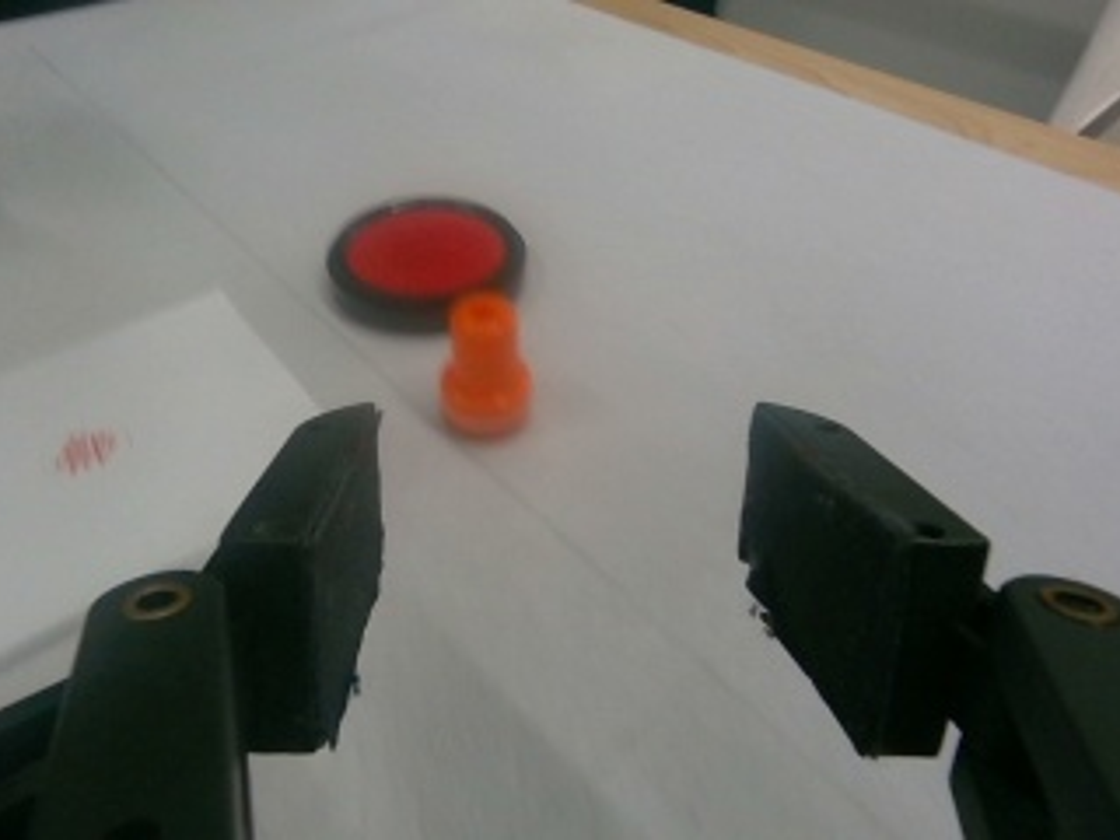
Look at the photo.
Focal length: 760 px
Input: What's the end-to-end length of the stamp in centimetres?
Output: 4.1 centimetres
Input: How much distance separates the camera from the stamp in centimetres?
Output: 20.3 centimetres
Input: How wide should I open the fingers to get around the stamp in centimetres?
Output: 2.2 centimetres
